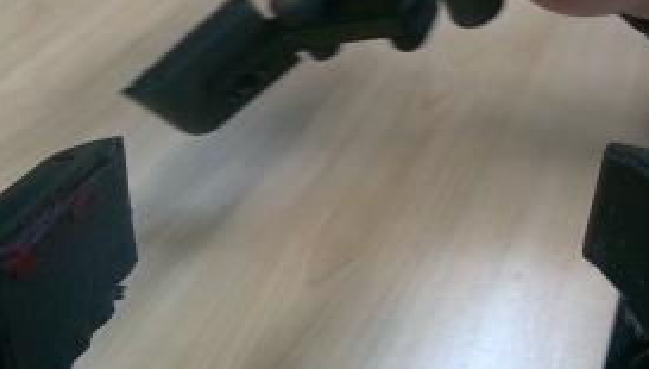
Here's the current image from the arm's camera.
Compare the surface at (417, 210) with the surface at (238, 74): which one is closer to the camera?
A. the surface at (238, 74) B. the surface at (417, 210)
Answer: A
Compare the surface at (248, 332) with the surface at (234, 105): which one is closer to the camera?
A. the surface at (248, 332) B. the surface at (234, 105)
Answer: B
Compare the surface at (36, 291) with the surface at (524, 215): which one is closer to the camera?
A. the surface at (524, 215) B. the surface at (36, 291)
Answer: B
